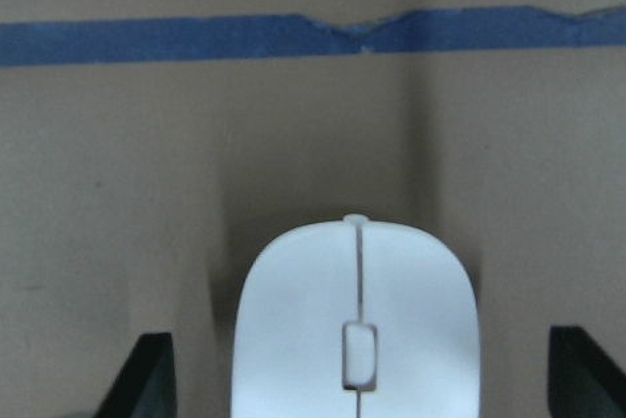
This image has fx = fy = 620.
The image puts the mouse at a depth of 14.0 centimetres.
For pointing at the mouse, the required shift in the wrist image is up.
